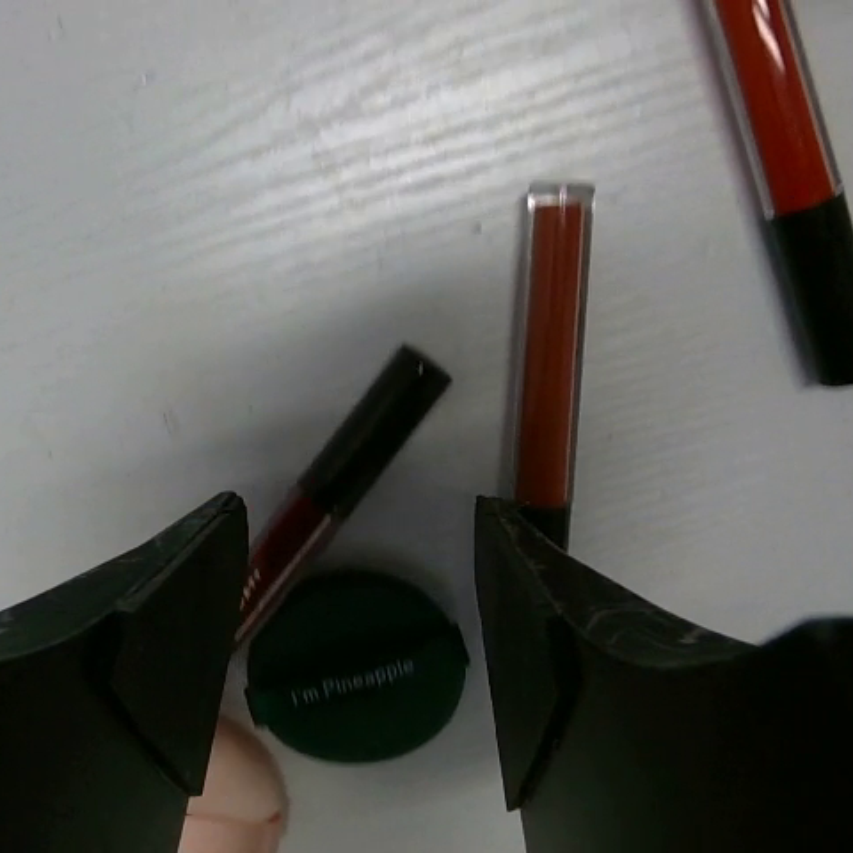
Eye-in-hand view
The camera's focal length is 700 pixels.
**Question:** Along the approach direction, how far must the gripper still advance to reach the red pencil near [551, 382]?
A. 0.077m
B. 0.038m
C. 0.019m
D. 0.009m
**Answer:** C. 0.019m

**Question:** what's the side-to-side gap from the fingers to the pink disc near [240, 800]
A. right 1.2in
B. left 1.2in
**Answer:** B. left 1.2in

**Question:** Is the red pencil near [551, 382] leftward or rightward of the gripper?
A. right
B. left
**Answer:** A. right

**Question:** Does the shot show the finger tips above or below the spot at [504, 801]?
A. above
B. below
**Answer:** A. above

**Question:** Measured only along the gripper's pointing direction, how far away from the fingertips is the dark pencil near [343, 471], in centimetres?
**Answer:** 0.7cm

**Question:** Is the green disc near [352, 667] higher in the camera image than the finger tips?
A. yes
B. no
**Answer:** B. no

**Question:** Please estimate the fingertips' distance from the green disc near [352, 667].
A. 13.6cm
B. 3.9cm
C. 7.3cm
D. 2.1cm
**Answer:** B. 3.9cm

